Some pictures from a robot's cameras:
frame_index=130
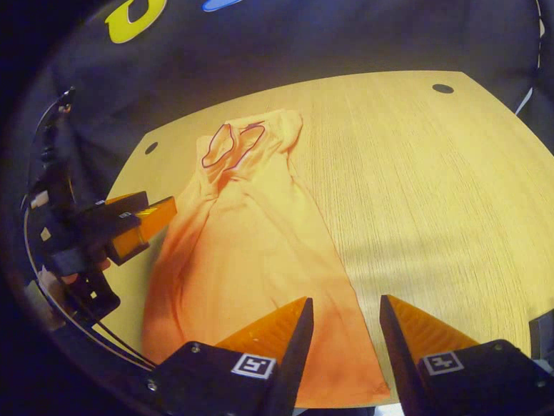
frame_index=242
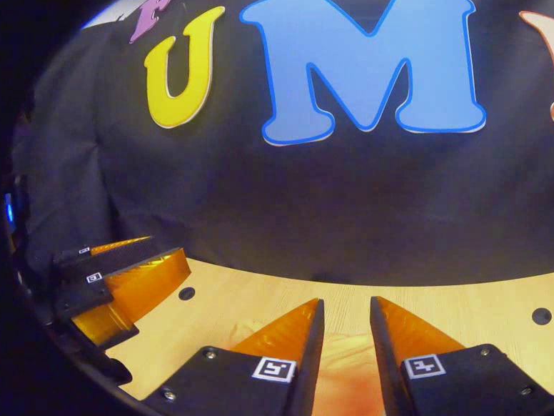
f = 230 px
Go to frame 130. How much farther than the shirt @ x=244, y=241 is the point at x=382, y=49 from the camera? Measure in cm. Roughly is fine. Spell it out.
Thirteen centimetres

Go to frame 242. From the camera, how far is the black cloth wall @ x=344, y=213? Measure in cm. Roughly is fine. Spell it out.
Thirty-nine centimetres

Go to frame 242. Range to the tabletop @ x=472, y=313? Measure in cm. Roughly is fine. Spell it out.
Twenty-eight centimetres

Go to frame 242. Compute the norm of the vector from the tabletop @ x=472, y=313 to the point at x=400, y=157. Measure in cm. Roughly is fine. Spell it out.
Thirty-eight centimetres

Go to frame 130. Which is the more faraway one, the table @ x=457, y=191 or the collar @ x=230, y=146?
The collar

